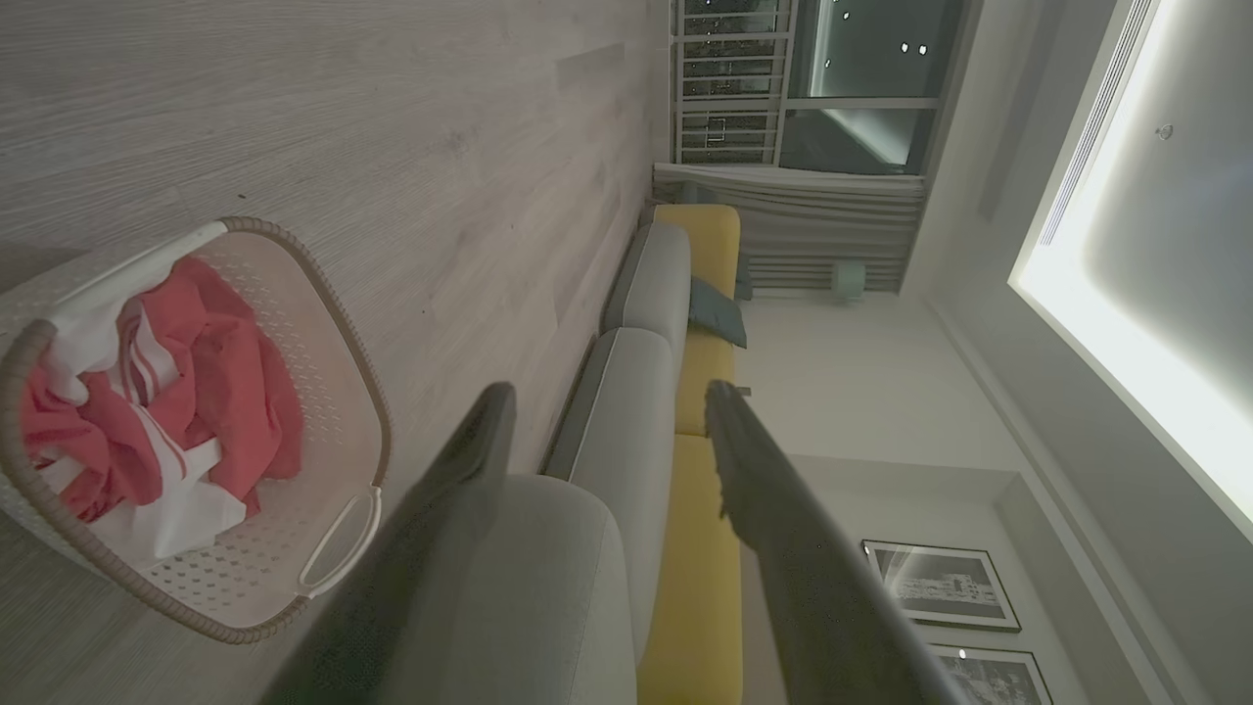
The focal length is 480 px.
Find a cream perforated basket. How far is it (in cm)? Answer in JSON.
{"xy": [232, 588], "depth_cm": 38.2}
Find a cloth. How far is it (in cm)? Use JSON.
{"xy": [162, 402], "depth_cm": 35.6}
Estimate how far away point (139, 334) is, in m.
0.34
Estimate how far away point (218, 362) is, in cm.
38.8
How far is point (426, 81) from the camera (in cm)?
79.6
